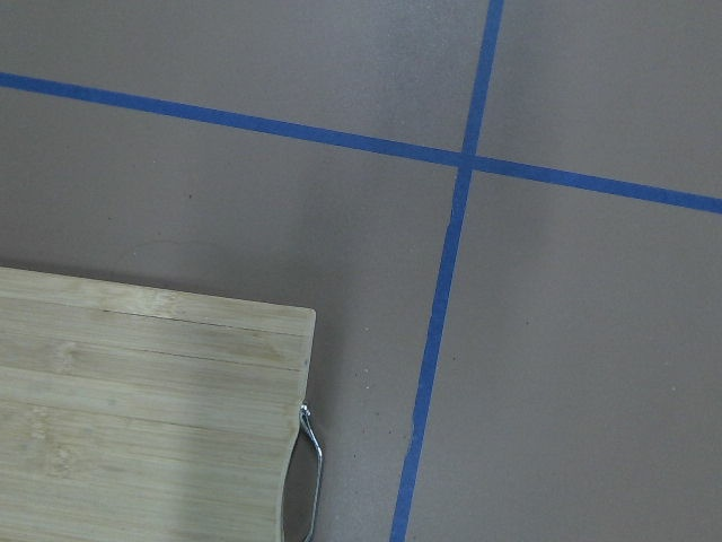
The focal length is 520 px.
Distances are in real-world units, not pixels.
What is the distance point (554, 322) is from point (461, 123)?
0.156m

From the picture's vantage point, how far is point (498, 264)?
36.8cm

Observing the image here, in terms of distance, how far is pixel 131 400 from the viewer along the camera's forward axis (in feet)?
1.139

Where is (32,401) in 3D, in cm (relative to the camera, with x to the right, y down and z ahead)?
(-22.1, 8.9, 34.8)

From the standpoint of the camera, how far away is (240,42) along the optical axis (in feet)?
1.241

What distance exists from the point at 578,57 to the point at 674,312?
0.637 feet

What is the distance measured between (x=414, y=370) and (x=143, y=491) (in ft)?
0.648

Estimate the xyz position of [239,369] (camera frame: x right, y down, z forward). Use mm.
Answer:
(-81, 67, 347)

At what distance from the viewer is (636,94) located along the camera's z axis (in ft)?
1.223

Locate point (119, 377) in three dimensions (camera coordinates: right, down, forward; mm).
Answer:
(-162, 73, 348)

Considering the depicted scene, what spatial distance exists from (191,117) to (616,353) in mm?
345

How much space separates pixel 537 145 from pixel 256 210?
206 millimetres

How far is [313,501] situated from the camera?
359mm

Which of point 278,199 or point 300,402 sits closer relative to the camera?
point 300,402

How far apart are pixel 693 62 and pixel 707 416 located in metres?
0.252

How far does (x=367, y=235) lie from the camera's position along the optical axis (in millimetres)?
370

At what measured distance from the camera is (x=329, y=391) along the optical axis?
36.5 cm

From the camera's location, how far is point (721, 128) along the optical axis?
1.217 feet

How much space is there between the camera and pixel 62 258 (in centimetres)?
37.1

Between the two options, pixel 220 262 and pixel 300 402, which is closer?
pixel 300 402
